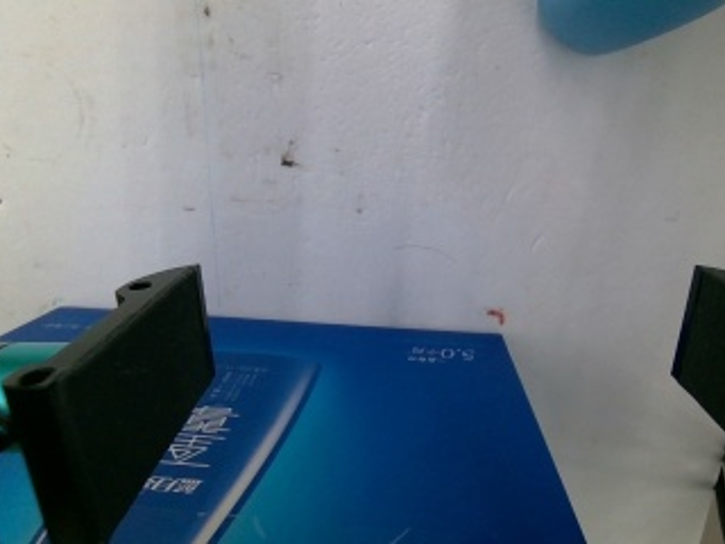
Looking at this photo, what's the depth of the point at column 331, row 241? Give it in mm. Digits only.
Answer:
260
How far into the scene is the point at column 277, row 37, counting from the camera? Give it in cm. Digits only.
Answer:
23.3
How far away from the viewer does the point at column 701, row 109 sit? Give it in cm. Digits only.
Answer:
22.5
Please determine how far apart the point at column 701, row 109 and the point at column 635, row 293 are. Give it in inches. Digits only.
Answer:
3.8
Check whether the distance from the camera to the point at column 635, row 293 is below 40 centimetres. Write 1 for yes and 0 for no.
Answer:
1
